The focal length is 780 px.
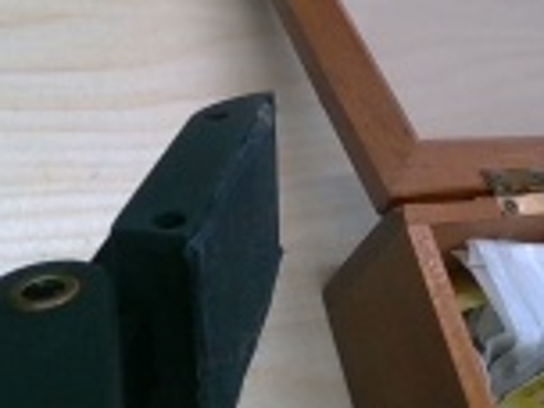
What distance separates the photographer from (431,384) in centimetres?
17.9

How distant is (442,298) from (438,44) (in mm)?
154

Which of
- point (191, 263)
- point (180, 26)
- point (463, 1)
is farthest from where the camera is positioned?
point (463, 1)

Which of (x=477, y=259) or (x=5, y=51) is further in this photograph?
(x=5, y=51)

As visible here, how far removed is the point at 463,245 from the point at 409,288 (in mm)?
23

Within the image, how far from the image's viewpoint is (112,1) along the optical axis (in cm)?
25.9

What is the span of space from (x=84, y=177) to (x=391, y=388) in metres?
0.100

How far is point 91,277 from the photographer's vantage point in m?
0.074

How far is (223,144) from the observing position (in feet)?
0.297

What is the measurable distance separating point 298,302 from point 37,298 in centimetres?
15.4

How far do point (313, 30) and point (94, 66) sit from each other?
0.220ft

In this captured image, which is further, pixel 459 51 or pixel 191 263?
pixel 459 51

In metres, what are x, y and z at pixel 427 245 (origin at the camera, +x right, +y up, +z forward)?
(0.037, -0.010, 0.184)

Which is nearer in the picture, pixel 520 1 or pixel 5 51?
pixel 5 51

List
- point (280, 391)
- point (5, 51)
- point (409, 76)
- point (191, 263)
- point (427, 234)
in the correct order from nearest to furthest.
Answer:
point (191, 263)
point (427, 234)
point (280, 391)
point (5, 51)
point (409, 76)

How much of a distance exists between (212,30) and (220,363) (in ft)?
0.654

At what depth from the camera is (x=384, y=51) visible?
0.288 meters

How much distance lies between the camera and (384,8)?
0.302m

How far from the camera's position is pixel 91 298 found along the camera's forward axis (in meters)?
0.071

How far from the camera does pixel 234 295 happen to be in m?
0.086

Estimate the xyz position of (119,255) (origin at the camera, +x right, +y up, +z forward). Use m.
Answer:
(-0.014, -0.005, 0.077)

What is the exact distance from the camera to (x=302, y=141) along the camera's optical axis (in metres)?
0.254

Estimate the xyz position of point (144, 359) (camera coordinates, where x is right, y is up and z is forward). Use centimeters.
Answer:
(-1.2, -1.5, 7.9)
